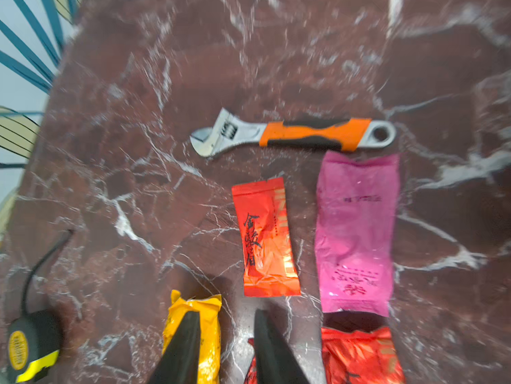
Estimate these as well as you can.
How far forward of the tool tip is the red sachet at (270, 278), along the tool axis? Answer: Approx. 4.1 inches
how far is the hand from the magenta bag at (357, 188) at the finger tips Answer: Approx. 5.6 inches
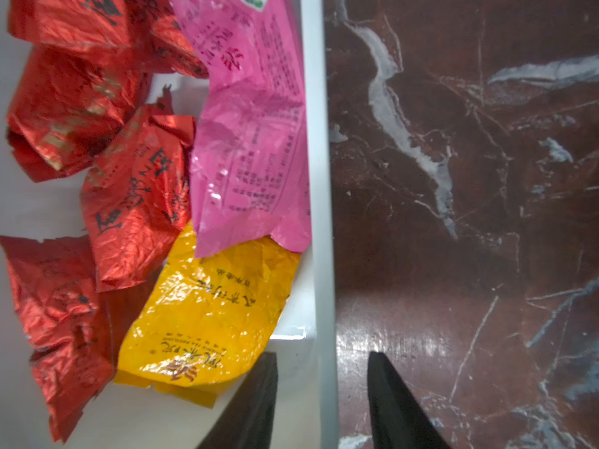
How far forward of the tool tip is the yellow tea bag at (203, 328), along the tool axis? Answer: Approx. 0.9 inches
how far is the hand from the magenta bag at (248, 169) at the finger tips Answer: Approx. 2.9 inches
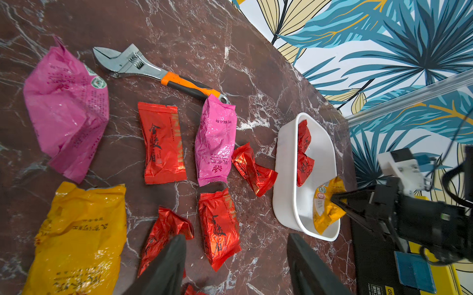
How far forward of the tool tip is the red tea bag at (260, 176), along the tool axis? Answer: Approx. 7.2 inches
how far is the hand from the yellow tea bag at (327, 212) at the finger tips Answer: Approx. 11.5 inches
